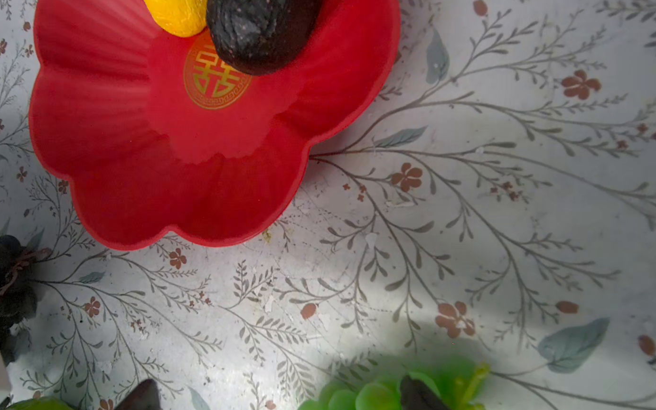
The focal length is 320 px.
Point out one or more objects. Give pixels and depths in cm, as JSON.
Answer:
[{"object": "red fruit bowl", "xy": [119, 174], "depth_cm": 20.3}]

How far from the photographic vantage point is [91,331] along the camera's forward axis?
226 mm

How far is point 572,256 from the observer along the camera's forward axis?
17.3 cm

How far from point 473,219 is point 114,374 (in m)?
0.264

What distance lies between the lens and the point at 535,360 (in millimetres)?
170

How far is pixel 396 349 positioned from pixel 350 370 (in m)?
0.029

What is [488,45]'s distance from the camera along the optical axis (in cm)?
19.3

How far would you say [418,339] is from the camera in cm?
18.1

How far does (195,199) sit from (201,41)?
117 mm

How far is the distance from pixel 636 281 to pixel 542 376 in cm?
5.8

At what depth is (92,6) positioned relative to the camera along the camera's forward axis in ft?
0.725

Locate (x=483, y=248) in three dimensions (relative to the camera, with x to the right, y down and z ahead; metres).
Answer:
(0.079, 0.022, 0.181)

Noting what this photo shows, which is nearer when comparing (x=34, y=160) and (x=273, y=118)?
(x=273, y=118)

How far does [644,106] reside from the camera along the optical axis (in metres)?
0.175

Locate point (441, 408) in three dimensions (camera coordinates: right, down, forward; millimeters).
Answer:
(27, 46, 81)

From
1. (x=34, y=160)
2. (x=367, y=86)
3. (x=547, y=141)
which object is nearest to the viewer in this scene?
(x=367, y=86)

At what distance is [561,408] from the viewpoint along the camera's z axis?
0.543 ft

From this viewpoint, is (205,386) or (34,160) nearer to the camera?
(205,386)
